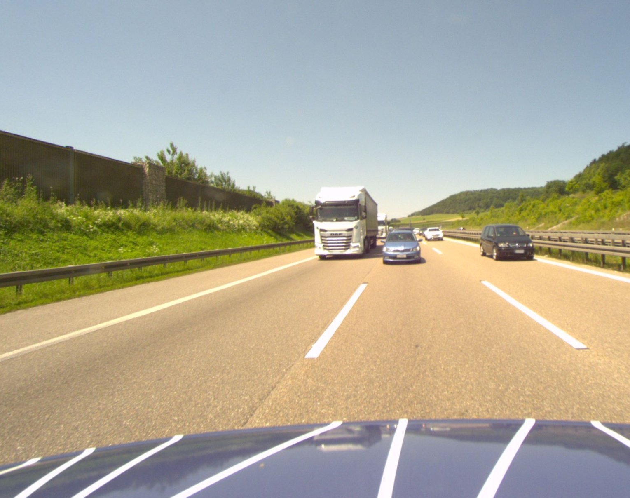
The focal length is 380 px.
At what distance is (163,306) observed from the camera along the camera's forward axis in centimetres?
992

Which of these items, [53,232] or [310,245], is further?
[310,245]

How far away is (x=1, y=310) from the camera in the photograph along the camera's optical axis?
1000 cm

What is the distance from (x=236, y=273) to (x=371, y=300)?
9.01 m

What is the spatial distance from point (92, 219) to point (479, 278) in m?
16.6

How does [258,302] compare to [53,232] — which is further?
[53,232]

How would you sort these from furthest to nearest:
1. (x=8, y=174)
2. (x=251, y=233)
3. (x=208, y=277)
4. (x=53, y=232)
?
1. (x=251, y=233)
2. (x=8, y=174)
3. (x=53, y=232)
4. (x=208, y=277)

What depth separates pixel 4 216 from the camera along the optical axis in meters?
15.7

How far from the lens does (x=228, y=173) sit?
45.6m

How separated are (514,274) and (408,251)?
523 cm

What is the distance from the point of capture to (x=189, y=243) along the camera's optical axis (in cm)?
2416

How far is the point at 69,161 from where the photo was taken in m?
21.0

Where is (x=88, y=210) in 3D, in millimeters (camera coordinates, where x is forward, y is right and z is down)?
(19202, -9394, -1764)

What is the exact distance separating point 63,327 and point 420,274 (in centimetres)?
931

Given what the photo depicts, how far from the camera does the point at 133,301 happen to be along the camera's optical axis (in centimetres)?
1097

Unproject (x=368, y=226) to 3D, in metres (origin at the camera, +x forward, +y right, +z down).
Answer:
(23.32, 3.57, -1.43)

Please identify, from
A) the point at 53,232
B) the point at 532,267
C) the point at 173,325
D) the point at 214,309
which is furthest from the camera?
the point at 53,232

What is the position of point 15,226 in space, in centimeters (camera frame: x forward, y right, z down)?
(1574, -984, -85)

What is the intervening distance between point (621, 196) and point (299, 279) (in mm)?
65440

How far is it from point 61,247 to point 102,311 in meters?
8.09

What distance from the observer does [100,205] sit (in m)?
22.8

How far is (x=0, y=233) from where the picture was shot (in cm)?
1527
